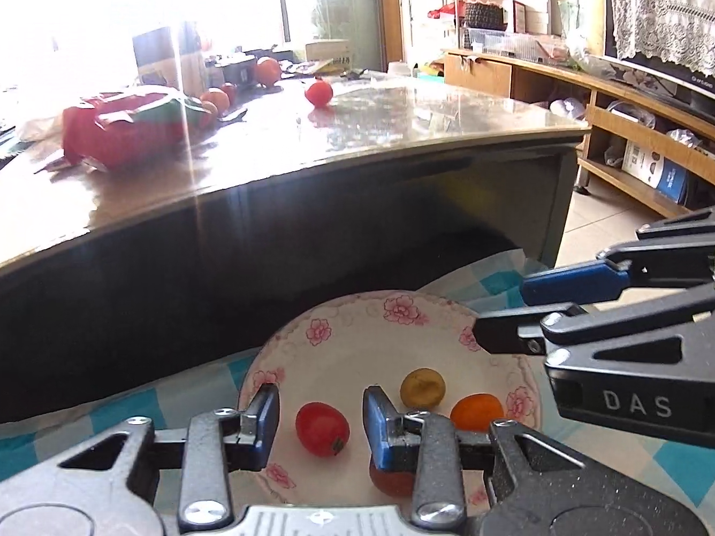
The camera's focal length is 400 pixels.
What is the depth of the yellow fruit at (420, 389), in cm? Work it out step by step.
True span ~ 2.8 cm
Endpoints: (400, 389), (446, 389)
Span in pixels = 446 - 400 = 46 px
Distance = focal length * true span / span in pixels = 400 * 2.8 / 46 = 24.3 cm
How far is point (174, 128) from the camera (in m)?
0.242
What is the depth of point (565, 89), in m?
1.073
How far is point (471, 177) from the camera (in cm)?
26.8
